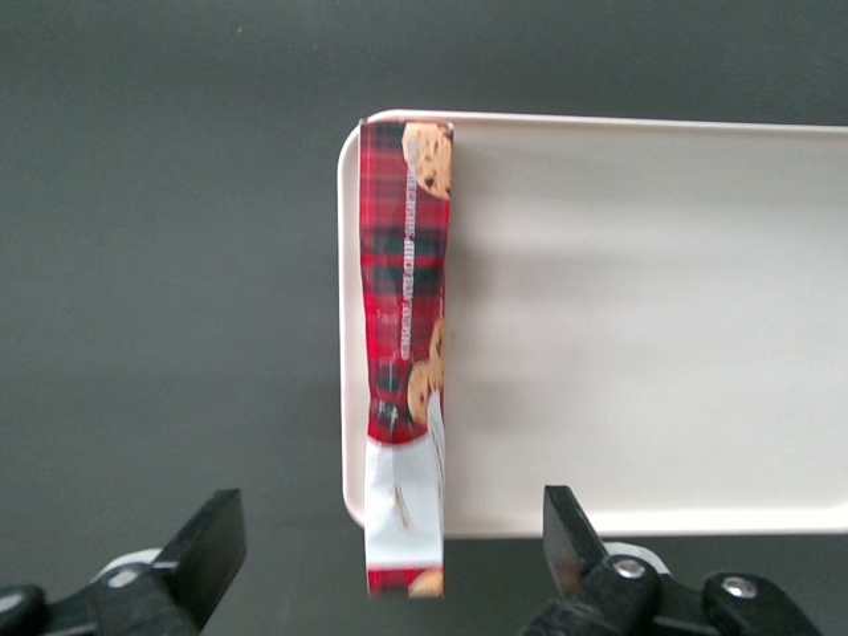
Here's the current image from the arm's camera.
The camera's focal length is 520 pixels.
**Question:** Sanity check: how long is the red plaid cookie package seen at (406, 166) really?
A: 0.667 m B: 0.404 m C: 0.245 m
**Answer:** C

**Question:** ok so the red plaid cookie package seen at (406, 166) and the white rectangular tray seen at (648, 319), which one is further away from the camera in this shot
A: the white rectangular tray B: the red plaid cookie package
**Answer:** A

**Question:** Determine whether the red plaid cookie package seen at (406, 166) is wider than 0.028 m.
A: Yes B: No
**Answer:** A

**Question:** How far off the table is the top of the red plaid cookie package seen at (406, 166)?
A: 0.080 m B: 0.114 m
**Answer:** A

